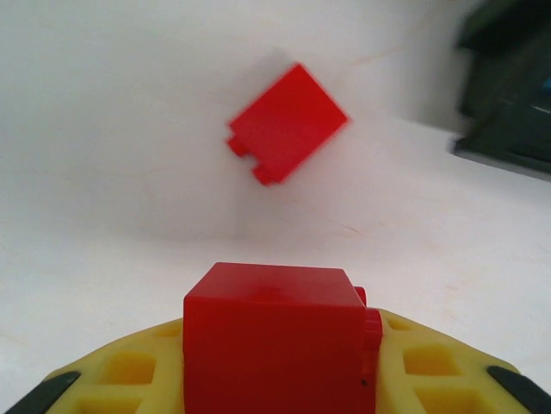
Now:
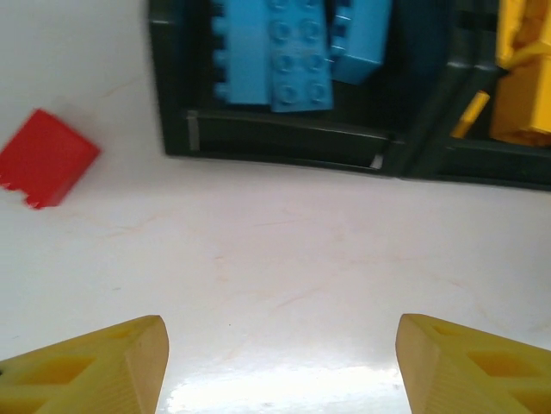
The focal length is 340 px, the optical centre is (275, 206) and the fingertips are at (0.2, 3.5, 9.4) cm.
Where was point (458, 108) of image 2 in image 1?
out of view
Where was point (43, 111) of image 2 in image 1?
[302, 67]
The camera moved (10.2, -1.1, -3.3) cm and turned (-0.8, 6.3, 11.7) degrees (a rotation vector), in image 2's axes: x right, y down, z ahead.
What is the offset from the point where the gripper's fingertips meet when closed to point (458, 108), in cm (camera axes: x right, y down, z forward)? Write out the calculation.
In image 1: out of view, so can't triangulate
Depth ≈ 14.3 cm
Right of the camera = (x - centre x) × depth / focal length = (458 - 275) × 14.3 / 340 = 7.7 cm
Down from the camera = (y - centre y) × depth / focal length = (108 - 206) × 14.3 / 340 = -4.1 cm
Offset = (right, down, depth) - fingertips = (7.7, -4.1, 14.3) - (0.2, 3.5, 9.4) = (7.5, -7.6, 4.9) cm
Between the fingers? no
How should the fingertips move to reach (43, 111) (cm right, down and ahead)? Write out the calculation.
In image 1: (302, 67)
Lens distortion: small
Without the rotation = (302, 67) rotated by (0.8, -6.3, -11.7) degrees = (235, 62)
Disparity in x = 235 - 43 = 192 px
Pixels from centre = 235 - 275 = -40 px
Depth = (focal length × move right - pixels from centre × move ahead) / disparity = (340 × 10.2 - (-40) × (-3.3)) / 192 = (3468 - 132) / 192 = 3336 / 192 = 17.4 cm
Right of the camera ≈ -12.1 cm
Down from the camera ≈ -4.9 cm
Offset = (right, down, depth) - fingertips = (-12.1, -4.9, 17.4) - (0.2, 3.5, 9.4) = (-12.3, -8.4, 8.0) cm
Between the fingers? no
